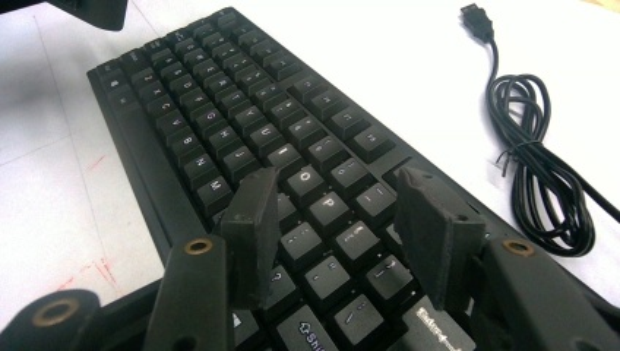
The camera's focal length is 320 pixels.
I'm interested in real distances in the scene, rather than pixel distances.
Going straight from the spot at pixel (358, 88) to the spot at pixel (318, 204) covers 0.110 m.
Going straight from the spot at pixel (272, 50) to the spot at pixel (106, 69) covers 0.124 m.
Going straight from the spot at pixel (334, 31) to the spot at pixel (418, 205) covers 0.221 m.
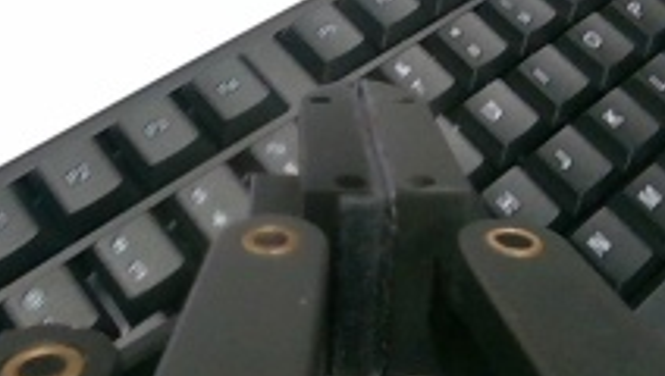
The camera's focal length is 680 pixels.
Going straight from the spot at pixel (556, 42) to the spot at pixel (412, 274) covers 0.111 m.
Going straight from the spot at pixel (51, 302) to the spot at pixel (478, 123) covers 0.098 m.
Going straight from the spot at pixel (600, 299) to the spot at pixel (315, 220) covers 0.033 m.
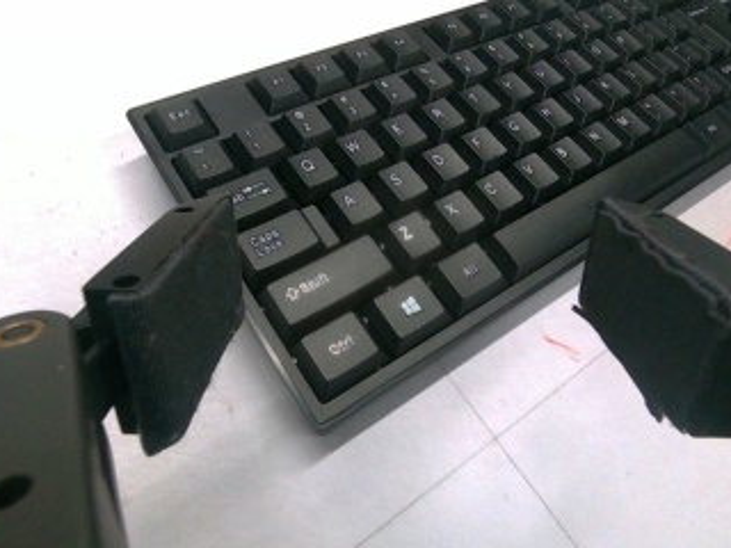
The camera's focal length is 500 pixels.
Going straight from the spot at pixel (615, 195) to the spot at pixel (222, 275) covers 0.149 m.
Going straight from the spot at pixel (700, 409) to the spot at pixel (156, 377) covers 0.085 m.
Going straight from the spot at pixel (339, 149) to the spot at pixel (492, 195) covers 0.055 m.
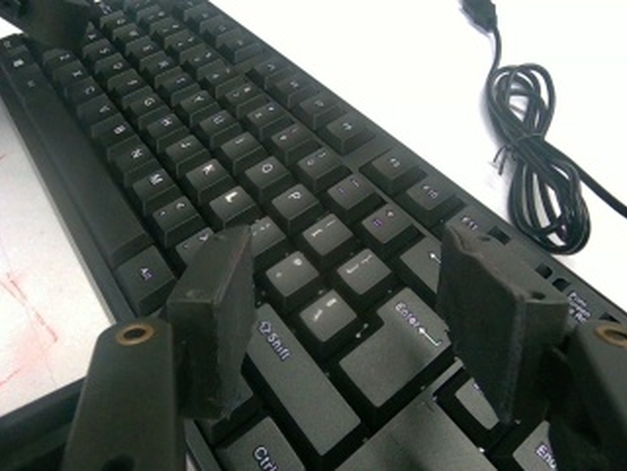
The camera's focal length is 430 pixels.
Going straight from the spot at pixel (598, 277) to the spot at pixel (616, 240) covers 0.022 m.
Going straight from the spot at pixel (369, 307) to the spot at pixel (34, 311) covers 0.124 m.
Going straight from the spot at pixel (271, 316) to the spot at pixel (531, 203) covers 0.119 m.
